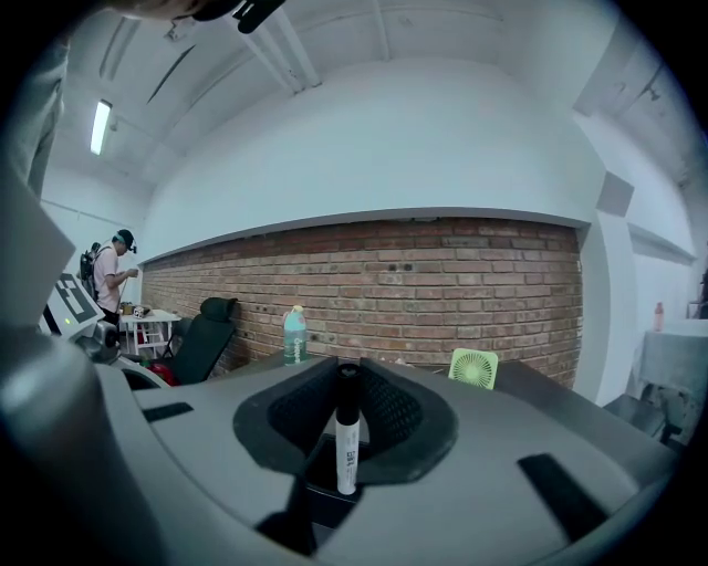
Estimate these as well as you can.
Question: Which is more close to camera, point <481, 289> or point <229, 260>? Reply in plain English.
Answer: Point <481, 289>, I think.

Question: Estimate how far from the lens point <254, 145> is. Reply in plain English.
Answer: Close to 94.5 cm.

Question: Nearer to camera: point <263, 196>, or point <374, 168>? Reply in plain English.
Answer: Point <374, 168> is the nearer one.

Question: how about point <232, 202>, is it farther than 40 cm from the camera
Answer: yes

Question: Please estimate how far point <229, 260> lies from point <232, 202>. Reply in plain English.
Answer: Approximately 41.2 cm.

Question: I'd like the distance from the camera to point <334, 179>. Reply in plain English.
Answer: 73.0 cm from the camera.

